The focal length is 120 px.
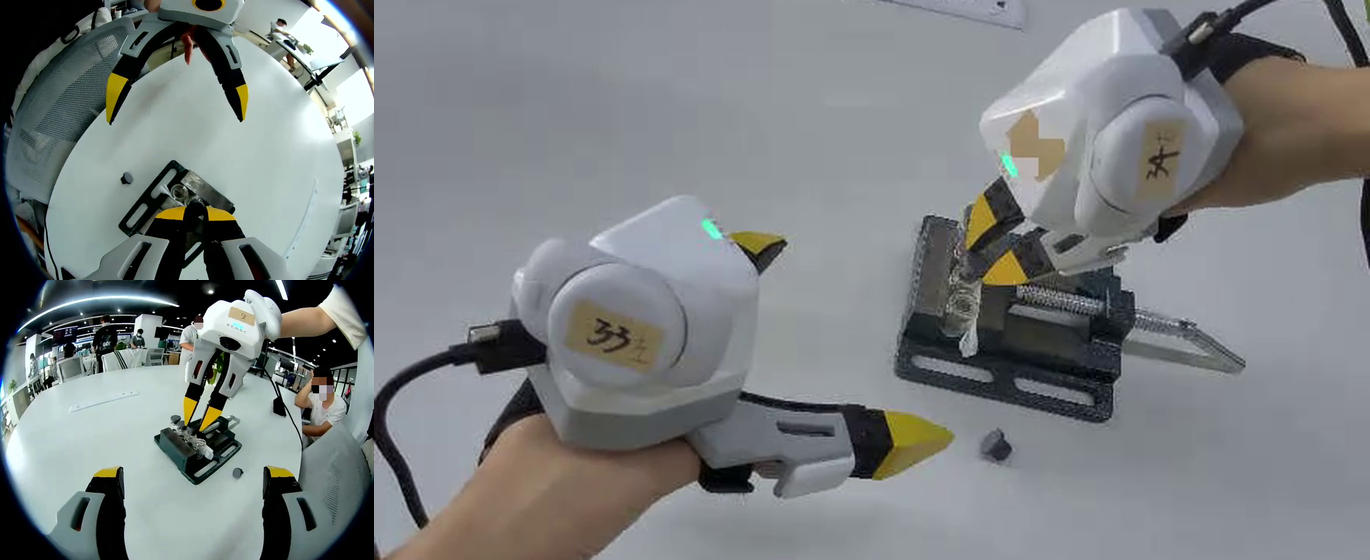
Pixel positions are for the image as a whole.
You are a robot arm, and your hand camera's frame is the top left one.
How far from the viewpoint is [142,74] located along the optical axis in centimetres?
23.7

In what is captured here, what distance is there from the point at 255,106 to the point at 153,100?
0.23 metres

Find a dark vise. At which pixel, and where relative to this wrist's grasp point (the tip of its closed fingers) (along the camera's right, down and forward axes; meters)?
(147,206), offset (-0.075, 0.029, 0.045)

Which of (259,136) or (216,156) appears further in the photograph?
(259,136)

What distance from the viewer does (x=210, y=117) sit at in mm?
230

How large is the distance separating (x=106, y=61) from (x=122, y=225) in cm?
33.3

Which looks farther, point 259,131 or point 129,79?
point 259,131

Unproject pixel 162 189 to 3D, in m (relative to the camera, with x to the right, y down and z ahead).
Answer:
(-0.036, 0.050, 0.143)

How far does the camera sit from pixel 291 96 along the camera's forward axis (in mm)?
324

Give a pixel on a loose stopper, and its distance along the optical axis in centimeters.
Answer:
[125,178], 16.3 centimeters

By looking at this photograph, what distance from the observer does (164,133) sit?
207mm

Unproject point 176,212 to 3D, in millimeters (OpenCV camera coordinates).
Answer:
(-13, 51, 89)

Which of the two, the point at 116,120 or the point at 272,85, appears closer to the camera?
the point at 116,120

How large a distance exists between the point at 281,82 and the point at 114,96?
20.47 inches

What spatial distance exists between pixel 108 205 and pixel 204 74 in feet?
1.11

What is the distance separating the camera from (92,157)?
0.17 m

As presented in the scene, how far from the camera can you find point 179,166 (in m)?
0.19

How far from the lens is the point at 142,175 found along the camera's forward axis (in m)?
0.18

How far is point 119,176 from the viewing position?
6.91 inches
